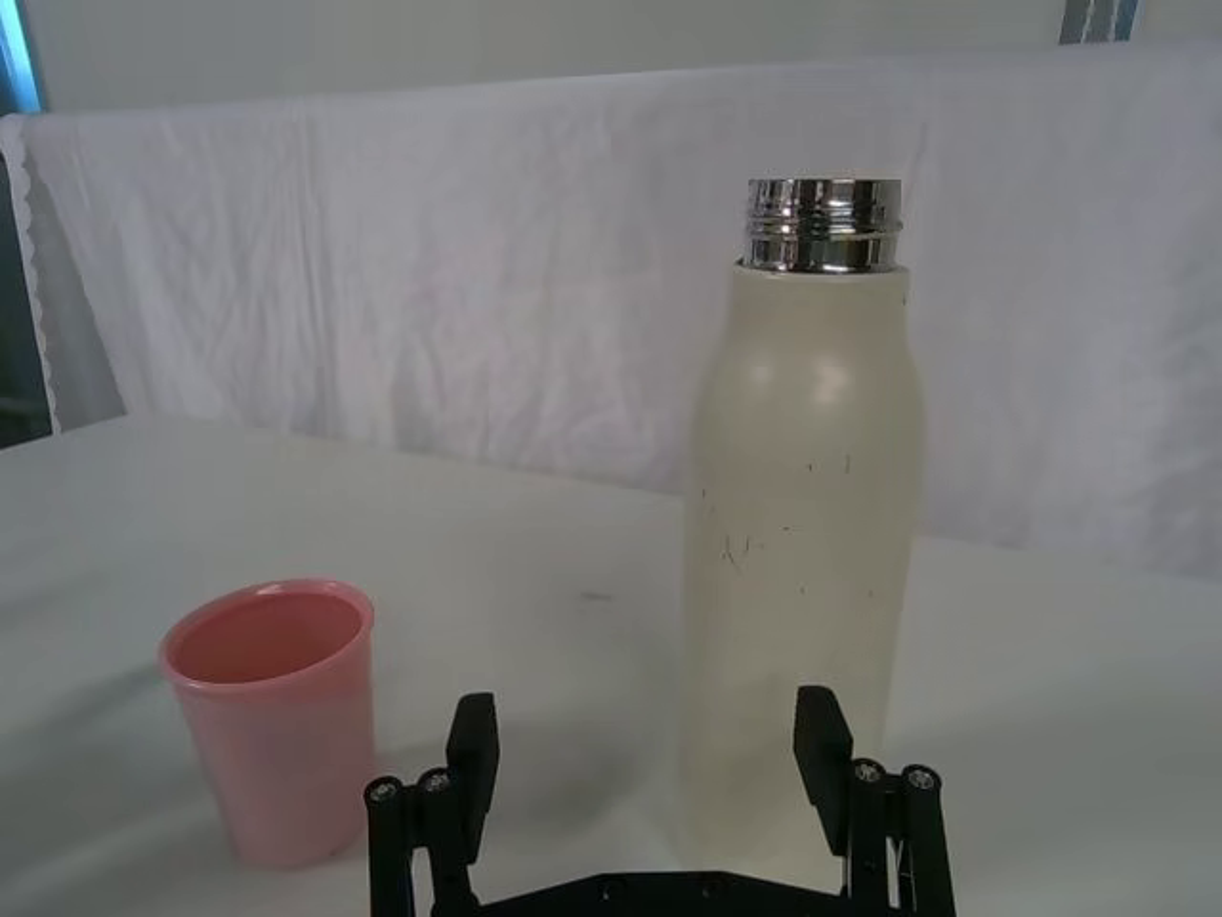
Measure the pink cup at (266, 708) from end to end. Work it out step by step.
Physical span ~ 9.8 cm
Edge pixels: (265, 584), (269, 866)
Span in the image = sqrt((269 - 265)**2 + (866 - 584)**2) = 282 px
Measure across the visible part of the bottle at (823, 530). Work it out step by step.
Physical span ~ 6.5 cm
Edge pixels: (686, 516), (910, 539)
Span in the image = sqrt((910 - 686)**2 + (539 - 516)**2) = 225 px
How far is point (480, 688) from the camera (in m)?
0.361
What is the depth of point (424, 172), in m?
0.650
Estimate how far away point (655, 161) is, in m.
0.568
